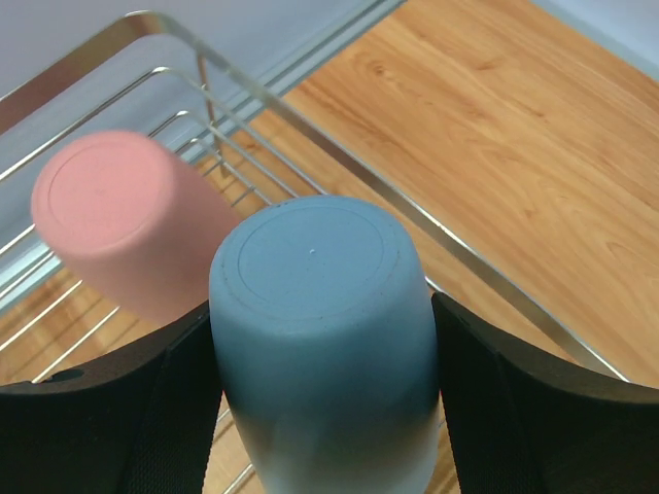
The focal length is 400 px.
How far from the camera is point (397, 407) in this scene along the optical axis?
102mm

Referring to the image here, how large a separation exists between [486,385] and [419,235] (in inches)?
7.41

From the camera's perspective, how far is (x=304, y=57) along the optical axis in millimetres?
365

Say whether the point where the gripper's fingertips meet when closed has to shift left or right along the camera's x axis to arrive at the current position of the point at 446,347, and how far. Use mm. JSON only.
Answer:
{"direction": "right", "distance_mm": 36}

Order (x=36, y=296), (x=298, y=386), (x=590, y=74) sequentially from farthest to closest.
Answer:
(x=590, y=74)
(x=36, y=296)
(x=298, y=386)

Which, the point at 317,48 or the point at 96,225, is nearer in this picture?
the point at 96,225

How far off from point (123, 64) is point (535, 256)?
317 mm

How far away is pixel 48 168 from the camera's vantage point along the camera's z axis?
0.146 metres

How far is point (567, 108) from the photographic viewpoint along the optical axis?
313mm

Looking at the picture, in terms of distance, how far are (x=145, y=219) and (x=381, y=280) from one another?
9.0cm

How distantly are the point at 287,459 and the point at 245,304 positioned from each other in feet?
0.152

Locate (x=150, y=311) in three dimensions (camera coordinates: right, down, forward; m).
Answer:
(-0.080, 0.026, 0.172)

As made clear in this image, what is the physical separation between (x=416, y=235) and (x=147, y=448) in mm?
225

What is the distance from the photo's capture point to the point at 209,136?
0.316m

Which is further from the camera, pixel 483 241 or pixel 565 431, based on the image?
pixel 483 241

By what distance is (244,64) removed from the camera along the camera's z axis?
35.9cm

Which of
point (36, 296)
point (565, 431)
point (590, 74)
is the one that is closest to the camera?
point (565, 431)

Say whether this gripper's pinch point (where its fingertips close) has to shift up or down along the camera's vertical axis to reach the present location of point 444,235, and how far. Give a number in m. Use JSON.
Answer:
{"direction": "up", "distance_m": 0.026}

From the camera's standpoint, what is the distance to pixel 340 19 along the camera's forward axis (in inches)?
15.58

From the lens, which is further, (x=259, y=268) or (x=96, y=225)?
(x=96, y=225)

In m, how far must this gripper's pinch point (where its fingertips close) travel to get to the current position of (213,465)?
0.149

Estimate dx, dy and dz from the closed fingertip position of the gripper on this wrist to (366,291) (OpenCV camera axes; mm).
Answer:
(8, -11, -58)

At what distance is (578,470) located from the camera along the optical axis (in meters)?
0.062

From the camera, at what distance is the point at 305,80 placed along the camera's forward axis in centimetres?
32.5

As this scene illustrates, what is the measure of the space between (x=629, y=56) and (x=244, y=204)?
345 millimetres

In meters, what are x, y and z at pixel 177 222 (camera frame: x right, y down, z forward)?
(-0.058, -0.010, 0.145)

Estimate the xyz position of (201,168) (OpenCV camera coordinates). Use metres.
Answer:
(-0.101, -0.061, 0.298)
